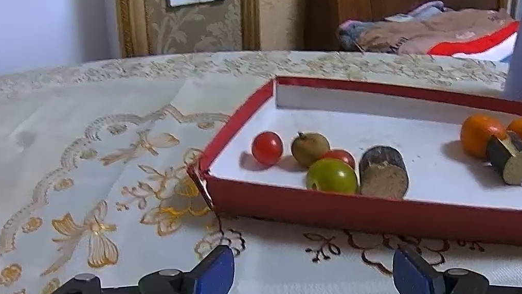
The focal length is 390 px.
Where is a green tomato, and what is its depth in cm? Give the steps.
Position in the image: (327, 174)
Endpoints: (307, 172), (356, 178)
Size in the image = sqrt((356 - 307)**2 + (178 - 172)**2) = 49 px
Physical size ~ 3.3 cm
Distance = focal length * physical size / size in the image = 390 * 3.3 / 49 = 26.3 cm
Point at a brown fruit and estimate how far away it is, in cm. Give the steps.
Position in the image: (310, 146)
Endpoints: (295, 159), (321, 135)
Size in the image = sqrt((321 - 295)**2 + (159 - 135)**2) = 35 px
Physical size ~ 2.8 cm
Distance = focal length * physical size / size in the image = 390 * 2.8 / 35 = 31.2 cm
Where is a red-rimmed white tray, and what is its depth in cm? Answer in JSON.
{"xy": [367, 106], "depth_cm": 40.0}
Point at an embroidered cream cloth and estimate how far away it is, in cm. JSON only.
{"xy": [48, 176], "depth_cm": 28.7}
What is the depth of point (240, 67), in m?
0.548
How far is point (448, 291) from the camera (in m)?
0.096
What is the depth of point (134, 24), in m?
0.791
